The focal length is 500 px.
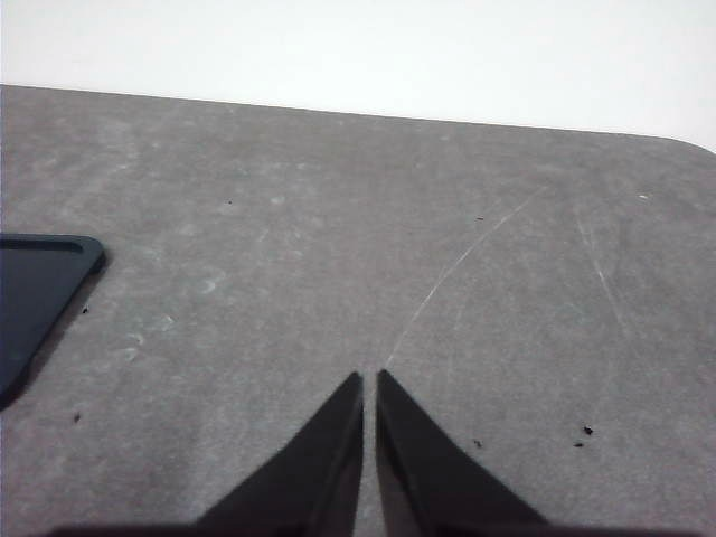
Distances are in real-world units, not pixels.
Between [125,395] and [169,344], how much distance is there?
41 mm

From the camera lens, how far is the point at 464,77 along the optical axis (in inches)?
25.19

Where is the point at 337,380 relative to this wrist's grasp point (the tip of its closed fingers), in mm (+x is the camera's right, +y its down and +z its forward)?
(-17, 34, 158)

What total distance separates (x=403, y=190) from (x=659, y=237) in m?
0.237

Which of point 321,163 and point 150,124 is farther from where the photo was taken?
point 150,124

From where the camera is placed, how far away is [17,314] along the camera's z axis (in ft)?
0.969

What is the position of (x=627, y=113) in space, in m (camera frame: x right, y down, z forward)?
(0.341, -0.201, 0.665)

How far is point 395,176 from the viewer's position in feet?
1.716

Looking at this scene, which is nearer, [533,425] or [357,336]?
[533,425]

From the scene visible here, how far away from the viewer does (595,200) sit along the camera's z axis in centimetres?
51.4

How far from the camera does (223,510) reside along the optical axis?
7.0 centimetres

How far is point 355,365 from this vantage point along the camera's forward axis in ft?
0.960

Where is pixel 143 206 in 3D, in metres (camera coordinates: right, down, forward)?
(-0.187, -0.051, 0.424)

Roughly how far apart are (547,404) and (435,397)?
6.2 cm

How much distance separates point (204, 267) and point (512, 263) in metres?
0.235

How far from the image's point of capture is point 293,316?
324 mm

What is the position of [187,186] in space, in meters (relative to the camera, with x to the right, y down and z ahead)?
(-0.164, -0.074, 0.461)

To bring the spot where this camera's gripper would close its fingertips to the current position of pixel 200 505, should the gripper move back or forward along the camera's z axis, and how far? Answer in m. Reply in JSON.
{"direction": "forward", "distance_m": 0.092}

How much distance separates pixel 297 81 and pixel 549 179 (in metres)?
0.334

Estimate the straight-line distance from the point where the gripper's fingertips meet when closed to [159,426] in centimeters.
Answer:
16.7

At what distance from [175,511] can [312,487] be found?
0.170m

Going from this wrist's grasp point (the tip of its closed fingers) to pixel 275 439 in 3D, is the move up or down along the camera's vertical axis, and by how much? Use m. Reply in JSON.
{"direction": "down", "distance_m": 0.054}

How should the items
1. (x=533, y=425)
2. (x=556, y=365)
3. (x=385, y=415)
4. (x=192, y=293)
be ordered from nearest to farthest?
(x=385, y=415), (x=533, y=425), (x=556, y=365), (x=192, y=293)

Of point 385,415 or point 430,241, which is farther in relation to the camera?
point 430,241

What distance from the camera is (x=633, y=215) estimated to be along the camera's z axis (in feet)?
1.618

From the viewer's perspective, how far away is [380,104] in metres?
0.660

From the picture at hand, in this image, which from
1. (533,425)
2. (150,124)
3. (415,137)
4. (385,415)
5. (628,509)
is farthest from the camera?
(415,137)
